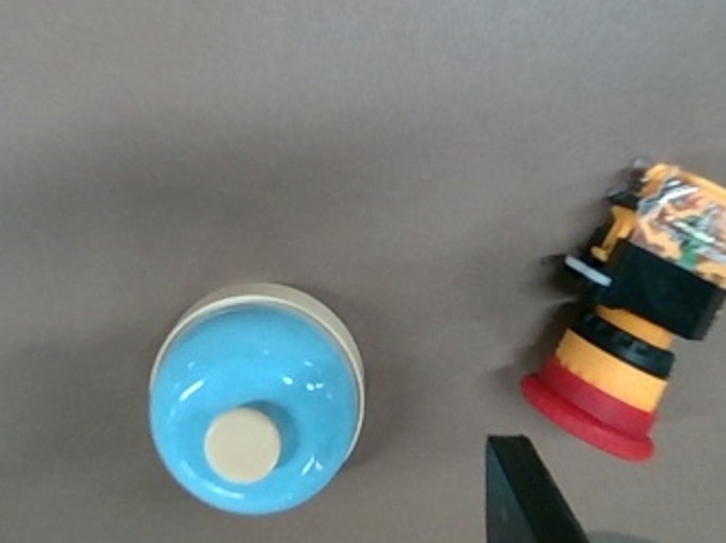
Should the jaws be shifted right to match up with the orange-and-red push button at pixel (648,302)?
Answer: yes
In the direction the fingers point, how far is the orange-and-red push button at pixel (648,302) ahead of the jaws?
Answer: 5.3 centimeters
